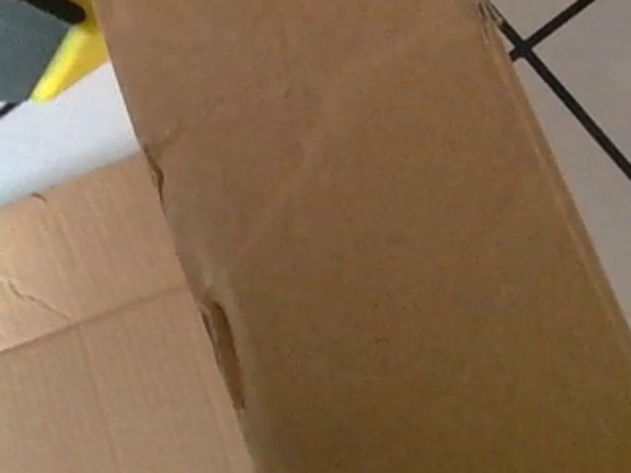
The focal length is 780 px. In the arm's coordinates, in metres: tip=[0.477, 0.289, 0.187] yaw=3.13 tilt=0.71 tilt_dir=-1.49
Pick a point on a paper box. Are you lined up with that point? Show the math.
Paper box: at (64, 446)
Spot straight below the gripper: (316, 425)
Offset right in the picture ≈ -0.101 m
Offset up in the picture ≈ -0.025 m
Picture right, in the arm's axes = (cos(yaw), sin(yaw)) = (cos(3.13), sin(3.13)) = (-1.000, 0.012)
Picture up, in the arm's axes = (-sin(yaw), cos(yaw)) = (-0.012, -1.000)
Move = offset right × picture right + offset up × picture up = -0.101 × (-1.000, 0.012) + (-0.025) × (-0.012, -1.000) = (0.101, 0.024) m
Target = tip + move = (0.477, 0.289) + (0.101, 0.024) = (0.578, 0.313) m
Distance to move = √(0.101² + 0.024²) = 0.104 m
Lined up (within 0.02 m)? 0.104 ≥ 0.02, so no
